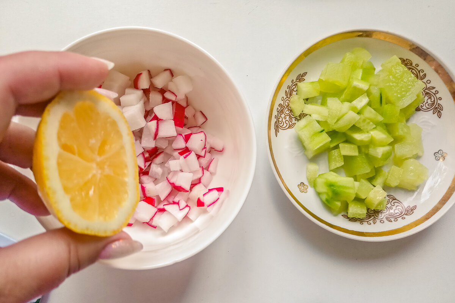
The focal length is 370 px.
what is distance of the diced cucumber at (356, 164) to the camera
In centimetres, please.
around 26.5 centimetres
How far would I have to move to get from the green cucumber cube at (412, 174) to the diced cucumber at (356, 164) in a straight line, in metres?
around 0.040 metres
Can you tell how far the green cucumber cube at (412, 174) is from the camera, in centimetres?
around 26.5 centimetres
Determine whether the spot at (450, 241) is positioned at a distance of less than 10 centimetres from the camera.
no
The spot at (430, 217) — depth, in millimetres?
around 264 millimetres
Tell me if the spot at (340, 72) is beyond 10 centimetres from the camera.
yes
